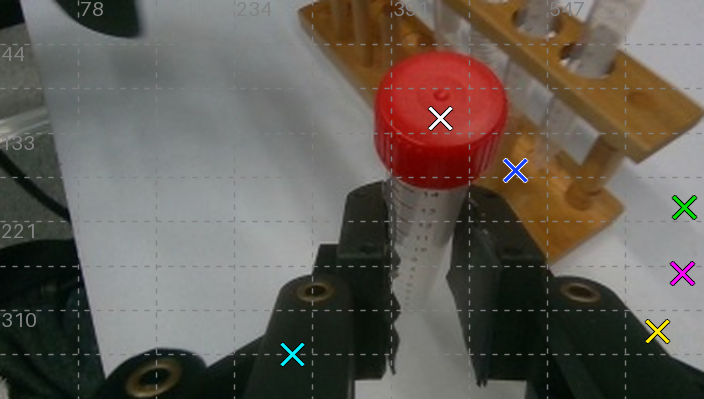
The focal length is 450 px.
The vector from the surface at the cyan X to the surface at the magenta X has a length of 23.6 cm.
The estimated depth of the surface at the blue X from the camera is 23.8 cm.
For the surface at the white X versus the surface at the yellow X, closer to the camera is the surface at the white X.
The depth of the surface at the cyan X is 5.8 cm.
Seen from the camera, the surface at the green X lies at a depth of 23.5 cm.
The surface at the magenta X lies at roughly 21.6 cm from the camera.
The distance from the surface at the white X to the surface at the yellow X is 21.3 cm.
